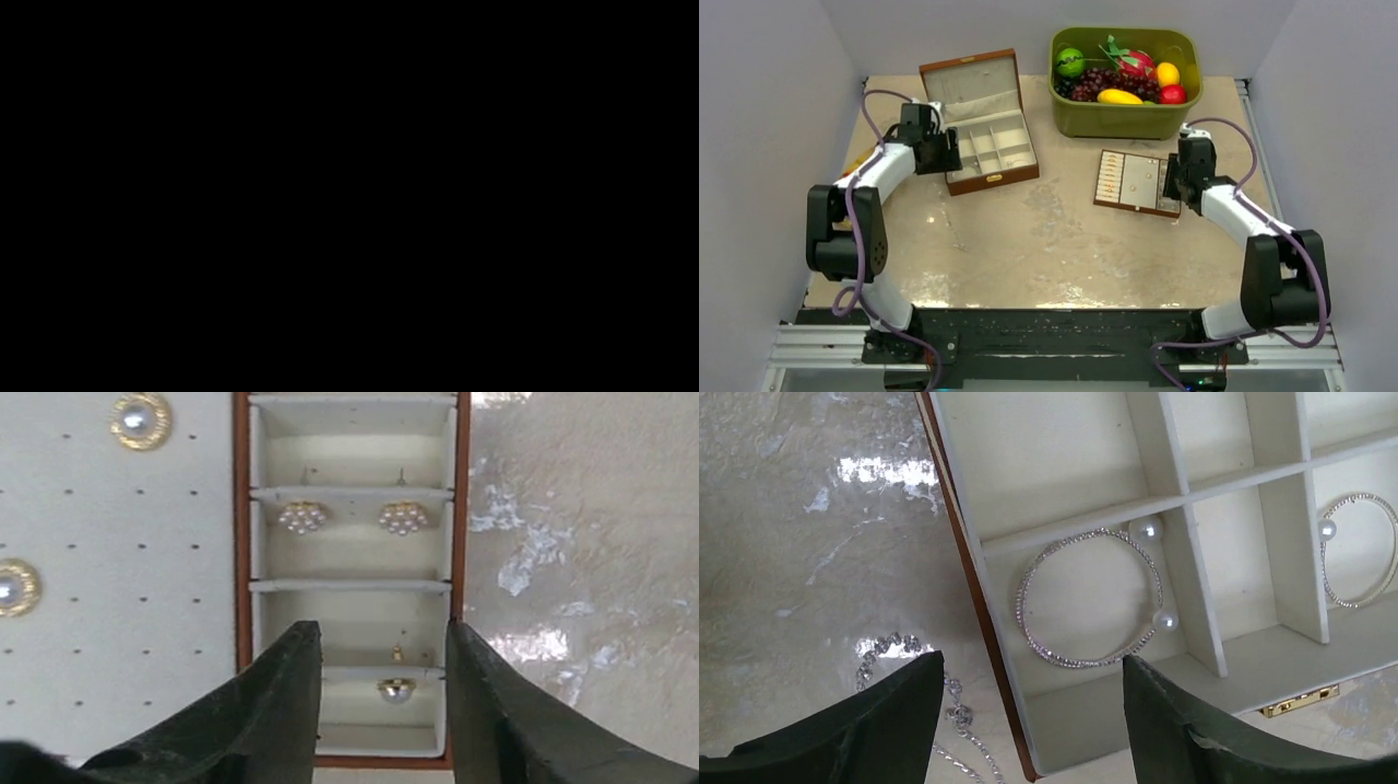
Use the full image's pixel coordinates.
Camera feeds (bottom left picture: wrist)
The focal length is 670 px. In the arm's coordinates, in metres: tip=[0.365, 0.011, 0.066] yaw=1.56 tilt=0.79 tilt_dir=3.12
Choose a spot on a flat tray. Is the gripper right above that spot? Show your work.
Flat tray: pixel (71, 562)
Where the gripper would land: (380, 602)
Error right in the image ~ -0.083 m
Error up in the image ~ 0.013 m
Image right, in the arm's axes = (cos(yaw), sin(yaw)) = (cos(1.56), sin(1.56)) = (0.011, 1.000)
Image up, in the arm's axes = (-sin(yaw), cos(yaw)) = (-1.000, 0.011)
Move = error right * image right + error up * image up = -0.083 * (0.011, 1.000) + 0.013 * (-1.000, 0.011) = (-0.014, -0.083) m
Target = tip + move = (0.365, 0.011) + (-0.014, -0.083) = (0.351, -0.072) m
Distance to move = sqrt((-0.014)**2 + (-0.083)**2) = 0.084 m
Lined up (within 0.02 m)? 0.084 >= 0.02, so no
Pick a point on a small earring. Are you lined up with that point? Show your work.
Small earring: pixel (396, 689)
Where the gripper would land: (380, 602)
Error right in the image ~ 0.004 m
Error up in the image ~ -0.024 m
Image right, in the arm's axes = (cos(yaw), sin(yaw)) = (cos(1.56), sin(1.56)) = (0.011, 1.000)
Image up, in the arm's axes = (-sin(yaw), cos(yaw)) = (-1.000, 0.011)
Move = error right * image right + error up * image up = 0.004 * (0.011, 1.000) + (-0.024) * (-1.000, 0.011) = (0.024, 0.004) m
Target = tip + move = (0.365, 0.011) + (0.024, 0.004) = (0.389, 0.015) m
Distance to move = sqrt(0.024**2 + 0.004**2) = 0.024 m
Lined up (within 0.02 m)? 0.024 >= 0.02, so no
